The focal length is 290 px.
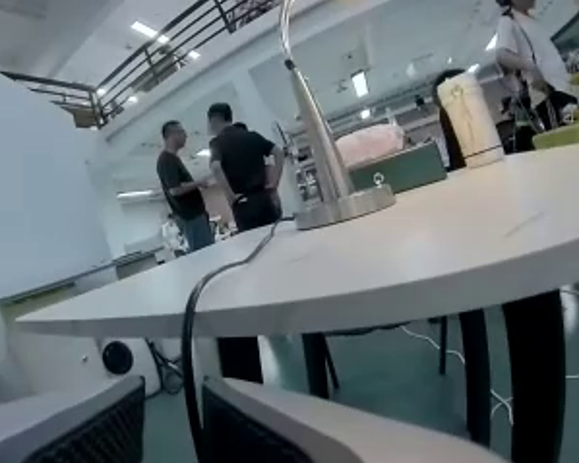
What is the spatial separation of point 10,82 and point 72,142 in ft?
2.165

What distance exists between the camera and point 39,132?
4.861 ft

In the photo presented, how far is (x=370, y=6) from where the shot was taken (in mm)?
2632

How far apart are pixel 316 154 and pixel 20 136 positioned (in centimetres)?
202.6

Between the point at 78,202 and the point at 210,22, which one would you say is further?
the point at 210,22

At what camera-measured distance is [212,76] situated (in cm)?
312.1

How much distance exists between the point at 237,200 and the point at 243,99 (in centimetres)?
160.5

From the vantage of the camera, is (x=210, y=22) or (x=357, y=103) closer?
(x=210, y=22)

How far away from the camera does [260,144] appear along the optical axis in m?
2.128

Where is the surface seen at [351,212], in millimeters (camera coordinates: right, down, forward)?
(78, -24, 390)

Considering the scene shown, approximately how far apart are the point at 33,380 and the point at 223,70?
3381 mm

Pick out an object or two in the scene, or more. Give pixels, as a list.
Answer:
- table (564, 212)

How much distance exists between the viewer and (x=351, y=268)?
0.519 feet

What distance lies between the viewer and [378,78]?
186.54 inches

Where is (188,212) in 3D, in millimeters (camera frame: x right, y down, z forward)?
(-810, -164, 2317)

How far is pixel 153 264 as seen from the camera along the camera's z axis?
1.634m

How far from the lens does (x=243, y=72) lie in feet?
9.940
